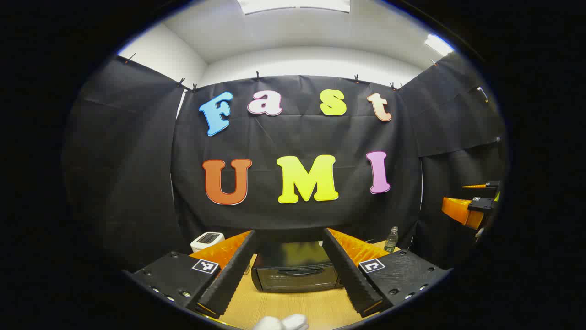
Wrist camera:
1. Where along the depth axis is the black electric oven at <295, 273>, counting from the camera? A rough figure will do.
Around 305 millimetres
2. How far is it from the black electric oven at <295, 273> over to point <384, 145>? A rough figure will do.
Around 868 millimetres
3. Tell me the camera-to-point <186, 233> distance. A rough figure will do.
Around 659 millimetres
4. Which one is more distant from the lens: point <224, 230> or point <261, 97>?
Point <261, 97>
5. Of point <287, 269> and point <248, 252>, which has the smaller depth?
Point <248, 252>
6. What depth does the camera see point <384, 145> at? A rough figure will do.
Around 755 millimetres
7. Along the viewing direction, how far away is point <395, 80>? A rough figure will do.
Around 896 millimetres
